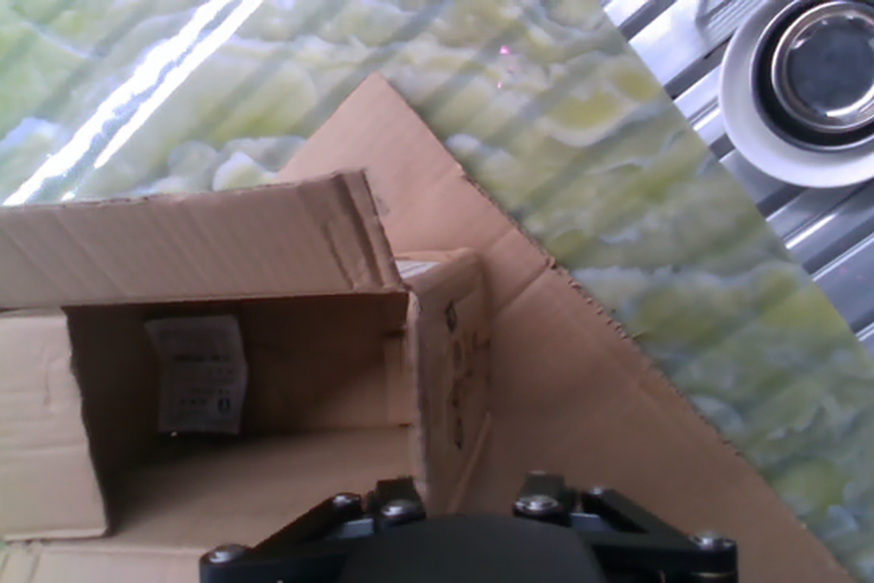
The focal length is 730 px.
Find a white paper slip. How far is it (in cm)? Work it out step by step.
Location: (198, 345)
Edges: (192, 318), (207, 431)
Size in pixels = sqrt((207 - 192)**2 + (431 - 318)**2) = 114 px
Physical size ~ 6.7 cm
Distance = focal length * physical size / size in pixels = 730 * 6.7 / 114 = 42.9 cm
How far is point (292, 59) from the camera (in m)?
0.426
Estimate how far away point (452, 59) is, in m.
0.407
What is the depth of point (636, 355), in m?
0.404
